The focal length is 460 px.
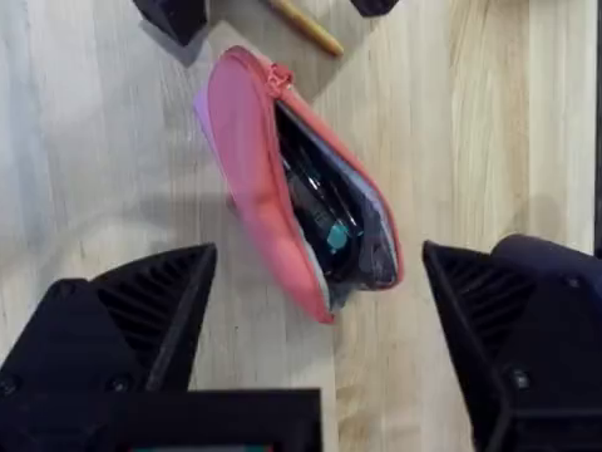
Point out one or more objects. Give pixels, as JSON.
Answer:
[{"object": "bag", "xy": [297, 188]}]

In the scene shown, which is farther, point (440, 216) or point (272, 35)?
point (440, 216)

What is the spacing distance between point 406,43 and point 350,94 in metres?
0.07

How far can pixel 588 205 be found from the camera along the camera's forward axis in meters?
0.50

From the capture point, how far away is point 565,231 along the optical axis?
0.50 meters

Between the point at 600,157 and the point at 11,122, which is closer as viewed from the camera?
the point at 11,122

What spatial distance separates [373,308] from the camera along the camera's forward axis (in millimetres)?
455

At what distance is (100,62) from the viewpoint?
373mm

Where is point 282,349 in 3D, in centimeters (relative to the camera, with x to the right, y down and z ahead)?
(-1.7, 11.7, 43.7)

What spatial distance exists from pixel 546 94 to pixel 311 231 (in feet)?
0.97

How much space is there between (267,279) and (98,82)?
219 mm

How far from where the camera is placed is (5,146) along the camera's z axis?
36.4 cm

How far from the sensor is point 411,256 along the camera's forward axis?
0.46 meters

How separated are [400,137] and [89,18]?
286 millimetres

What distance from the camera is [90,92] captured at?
1.226 ft

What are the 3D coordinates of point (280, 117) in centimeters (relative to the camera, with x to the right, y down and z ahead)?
(-1.6, -8.2, 34.7)

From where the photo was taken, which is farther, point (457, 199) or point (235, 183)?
point (457, 199)

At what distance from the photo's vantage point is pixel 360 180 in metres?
0.34
